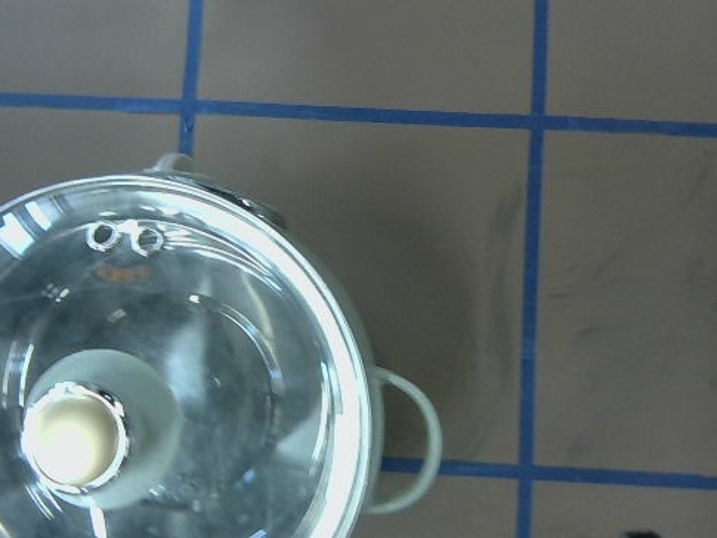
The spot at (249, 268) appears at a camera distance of 35.9 cm.
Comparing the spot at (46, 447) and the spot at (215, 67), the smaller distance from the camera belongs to the spot at (46, 447).
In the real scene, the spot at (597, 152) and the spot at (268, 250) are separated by 25.8 cm, point to point.
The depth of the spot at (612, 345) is 46.5 cm.
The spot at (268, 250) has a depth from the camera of 34.5 cm.
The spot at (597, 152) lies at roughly 47.5 cm from the camera.
